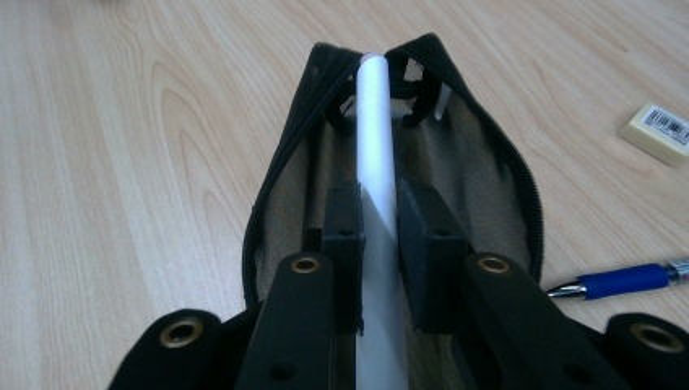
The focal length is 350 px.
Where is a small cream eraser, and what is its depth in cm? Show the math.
Position in the image: (660, 130)
Opposite edges: (649, 153), (670, 113)
Apparent span = √((670 - 649)² + (153 - 113)²) = 45 px
Actual span ≈ 2.4 cm
Distance from the camera = focal length · actual span / apparent span = 350 · 2.4 / 45 = 18.7 cm
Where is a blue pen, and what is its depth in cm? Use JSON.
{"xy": [624, 278], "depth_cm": 16.4}
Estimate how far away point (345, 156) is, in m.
0.21
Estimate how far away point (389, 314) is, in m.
0.09
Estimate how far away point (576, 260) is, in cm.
17.8
